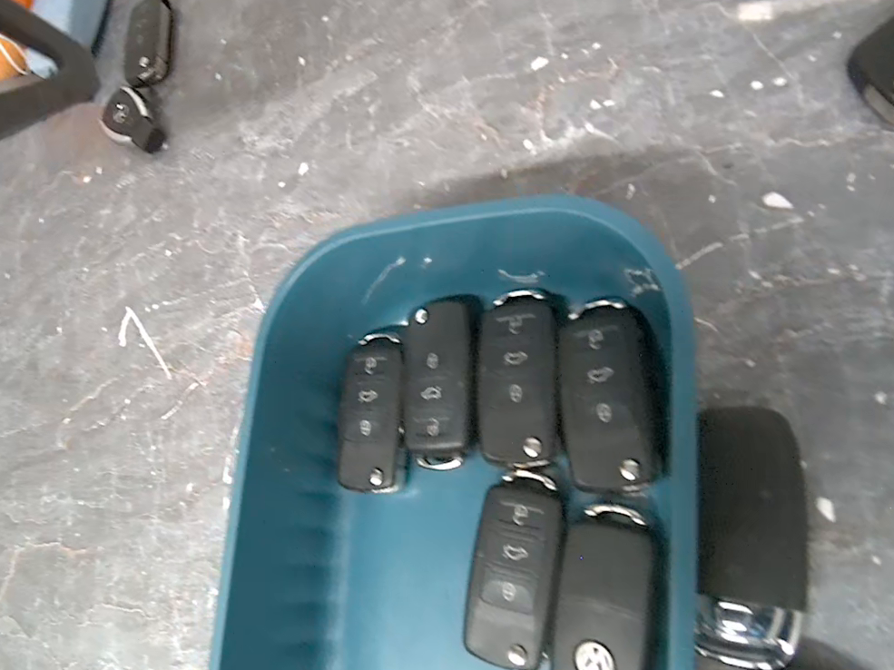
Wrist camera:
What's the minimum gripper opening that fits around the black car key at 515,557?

3.1 cm

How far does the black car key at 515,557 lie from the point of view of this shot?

23.1 cm

